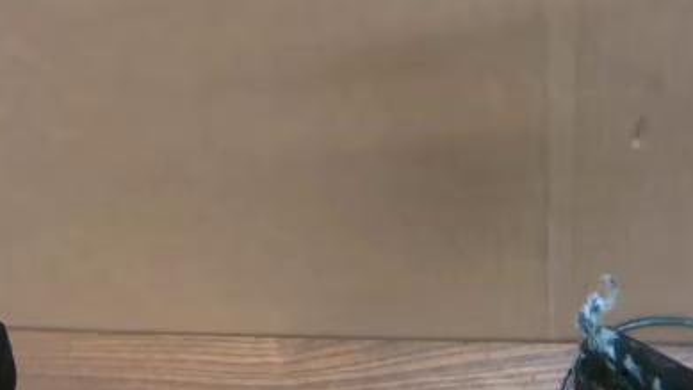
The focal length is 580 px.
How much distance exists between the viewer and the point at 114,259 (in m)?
0.476

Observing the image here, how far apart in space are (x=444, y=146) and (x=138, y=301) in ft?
1.150

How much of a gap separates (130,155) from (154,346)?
28.4cm

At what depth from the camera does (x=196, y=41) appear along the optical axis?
280 mm

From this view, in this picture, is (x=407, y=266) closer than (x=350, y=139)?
No

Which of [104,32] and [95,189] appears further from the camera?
[95,189]

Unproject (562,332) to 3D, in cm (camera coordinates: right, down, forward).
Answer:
(16.4, 10.4, 46.6)

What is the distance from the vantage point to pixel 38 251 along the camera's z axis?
0.486 meters

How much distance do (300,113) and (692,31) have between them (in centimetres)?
18.3

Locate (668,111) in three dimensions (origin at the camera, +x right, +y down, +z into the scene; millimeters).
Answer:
(152, -40, 283)

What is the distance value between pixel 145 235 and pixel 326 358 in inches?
7.70

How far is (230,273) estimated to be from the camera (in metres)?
0.465

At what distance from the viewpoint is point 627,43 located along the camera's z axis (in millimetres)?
255

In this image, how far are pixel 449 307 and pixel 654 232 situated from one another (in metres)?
0.159

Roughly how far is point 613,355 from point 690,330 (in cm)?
41.3

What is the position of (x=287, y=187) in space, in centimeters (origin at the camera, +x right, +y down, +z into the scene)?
(-3.8, -0.5, 36.7)

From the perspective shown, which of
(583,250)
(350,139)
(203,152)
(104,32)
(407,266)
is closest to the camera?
(104,32)

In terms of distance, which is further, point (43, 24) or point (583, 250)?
point (583, 250)

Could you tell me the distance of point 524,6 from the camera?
24.5 cm

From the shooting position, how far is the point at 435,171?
33.7 cm

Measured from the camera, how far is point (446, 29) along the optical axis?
259 mm

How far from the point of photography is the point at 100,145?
35.6 centimetres

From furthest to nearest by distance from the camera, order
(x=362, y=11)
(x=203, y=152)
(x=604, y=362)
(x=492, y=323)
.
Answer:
1. (x=492, y=323)
2. (x=203, y=152)
3. (x=362, y=11)
4. (x=604, y=362)
